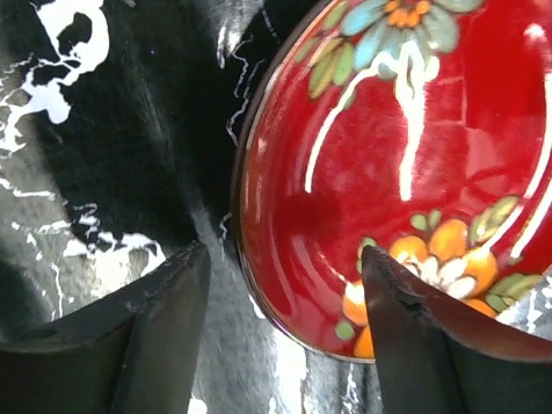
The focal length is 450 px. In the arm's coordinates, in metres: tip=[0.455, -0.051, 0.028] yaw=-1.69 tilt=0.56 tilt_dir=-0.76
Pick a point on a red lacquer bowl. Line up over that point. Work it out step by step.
Red lacquer bowl: at (440, 120)
Where the gripper would land: (286, 252)
Error right in the image ≈ 0.060 m
Error up in the image ≈ 0.039 m
Image right, in the arm's axes = (cos(yaw), sin(yaw)) = (cos(-1.69), sin(-1.69)) = (-0.119, -0.993)
Image up, in the arm's axes = (-sin(yaw), cos(yaw)) = (0.993, -0.119)
Move = error right * image right + error up * image up = 0.060 * (-0.119, -0.993) + 0.039 * (0.993, -0.119) = (0.032, -0.064) m
Goal = tip + move = (0.455, -0.051) + (0.032, -0.064) = (0.487, -0.115) m
Distance to move = sqrt(0.032^2 + (-0.064)^2) = 0.072 m
Lined up before the move (within 0.02 m)? 0.072 >= 0.02, so no
